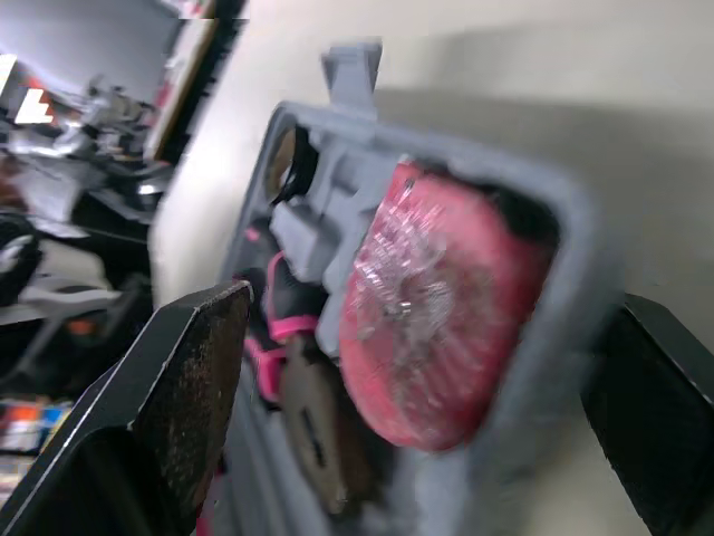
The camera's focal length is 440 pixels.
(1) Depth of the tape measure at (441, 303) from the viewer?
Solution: ~91 mm
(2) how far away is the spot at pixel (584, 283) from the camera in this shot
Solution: ~69 mm
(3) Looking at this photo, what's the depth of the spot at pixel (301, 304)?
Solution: ~160 mm
